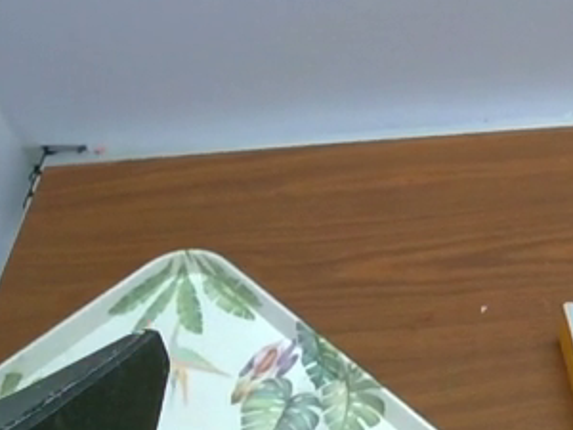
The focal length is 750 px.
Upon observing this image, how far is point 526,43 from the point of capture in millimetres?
659

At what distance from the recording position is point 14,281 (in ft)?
2.133

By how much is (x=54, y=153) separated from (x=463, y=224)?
0.417 metres

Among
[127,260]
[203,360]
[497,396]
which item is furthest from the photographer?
[127,260]

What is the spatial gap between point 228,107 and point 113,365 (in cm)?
62.1

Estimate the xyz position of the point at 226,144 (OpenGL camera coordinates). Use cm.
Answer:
(-5.6, 6.8, -74.5)

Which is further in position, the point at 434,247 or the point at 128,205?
the point at 128,205

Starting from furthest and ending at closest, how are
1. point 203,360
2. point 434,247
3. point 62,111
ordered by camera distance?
point 62,111 → point 434,247 → point 203,360

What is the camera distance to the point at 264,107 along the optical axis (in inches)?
28.89

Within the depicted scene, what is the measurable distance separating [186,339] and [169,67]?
0.268 m

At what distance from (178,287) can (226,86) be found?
211 mm

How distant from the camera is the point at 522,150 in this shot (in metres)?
0.663

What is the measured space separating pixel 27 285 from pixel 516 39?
0.468 metres

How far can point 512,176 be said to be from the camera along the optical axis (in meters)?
0.641

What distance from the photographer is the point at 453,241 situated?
0.599 metres

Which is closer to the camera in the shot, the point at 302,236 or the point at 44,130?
the point at 302,236

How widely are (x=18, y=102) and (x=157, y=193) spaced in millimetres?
168

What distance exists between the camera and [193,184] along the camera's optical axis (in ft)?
2.296

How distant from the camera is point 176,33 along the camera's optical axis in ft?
2.241

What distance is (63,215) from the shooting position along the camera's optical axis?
70.0 centimetres

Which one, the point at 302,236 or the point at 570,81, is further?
the point at 570,81

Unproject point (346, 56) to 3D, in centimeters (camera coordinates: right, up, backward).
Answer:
(5.6, 14.5, -68.5)

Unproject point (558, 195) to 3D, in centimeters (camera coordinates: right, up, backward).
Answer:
(23.3, 1.7, -61.4)
